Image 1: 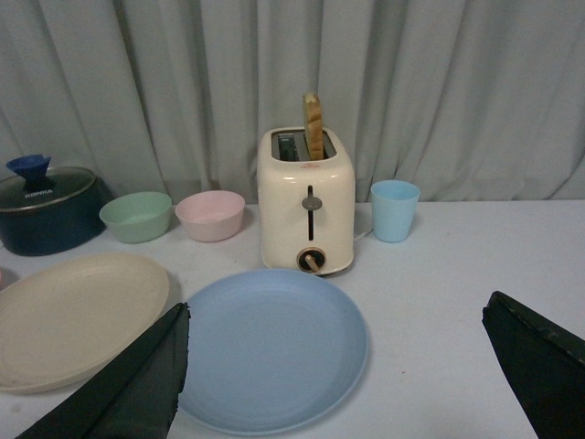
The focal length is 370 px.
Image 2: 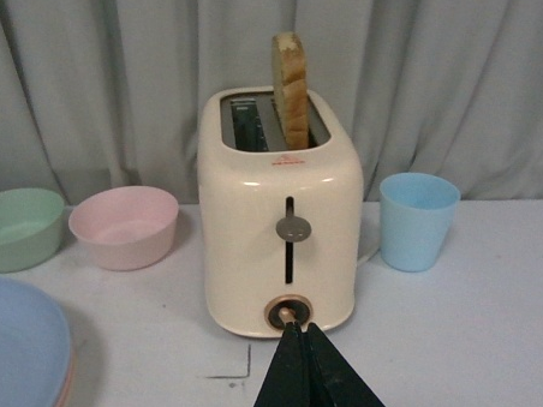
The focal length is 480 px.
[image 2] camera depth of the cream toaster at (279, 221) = 33 cm
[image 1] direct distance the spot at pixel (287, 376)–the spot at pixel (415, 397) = 13 cm
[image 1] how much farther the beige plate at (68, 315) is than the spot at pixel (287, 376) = 8 cm
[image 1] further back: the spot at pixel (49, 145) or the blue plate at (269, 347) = The spot at pixel (49, 145)
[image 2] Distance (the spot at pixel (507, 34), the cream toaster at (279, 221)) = 34 cm
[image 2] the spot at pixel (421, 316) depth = 45 cm
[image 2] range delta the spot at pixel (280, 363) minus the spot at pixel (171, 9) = -38 cm
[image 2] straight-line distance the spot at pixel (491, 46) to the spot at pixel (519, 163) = 17 cm
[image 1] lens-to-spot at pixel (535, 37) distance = 54 cm
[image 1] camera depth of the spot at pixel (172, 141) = 64 cm
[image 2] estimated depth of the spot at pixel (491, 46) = 49 cm
